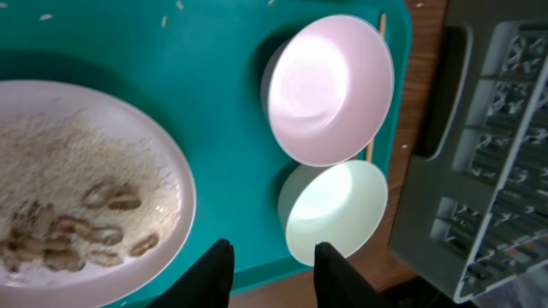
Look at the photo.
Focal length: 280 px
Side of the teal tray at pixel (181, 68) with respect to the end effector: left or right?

Left

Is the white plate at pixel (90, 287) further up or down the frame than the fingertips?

Down

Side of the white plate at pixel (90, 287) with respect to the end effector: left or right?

Left

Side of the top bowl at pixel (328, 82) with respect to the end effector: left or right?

Right

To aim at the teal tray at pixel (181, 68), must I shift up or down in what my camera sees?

Up

